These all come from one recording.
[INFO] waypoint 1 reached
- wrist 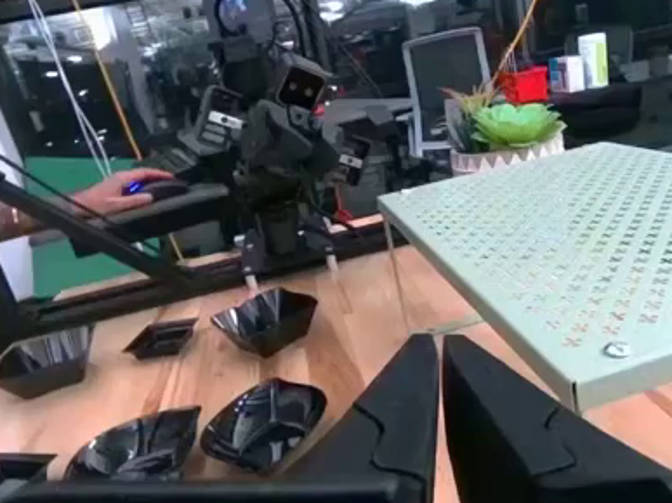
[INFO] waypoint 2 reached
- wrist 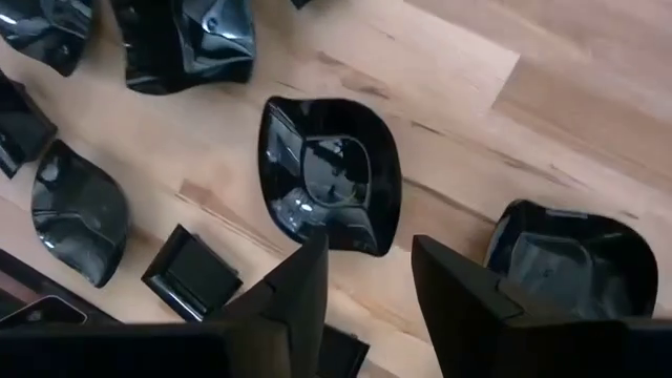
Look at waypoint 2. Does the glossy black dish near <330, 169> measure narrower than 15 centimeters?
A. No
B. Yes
B
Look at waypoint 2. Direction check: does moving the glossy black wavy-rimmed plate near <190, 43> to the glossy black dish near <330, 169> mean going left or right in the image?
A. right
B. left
A
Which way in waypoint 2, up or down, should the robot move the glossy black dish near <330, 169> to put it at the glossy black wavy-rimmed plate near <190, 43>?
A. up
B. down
A
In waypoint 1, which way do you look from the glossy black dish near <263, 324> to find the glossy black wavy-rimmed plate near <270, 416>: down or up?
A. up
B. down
B
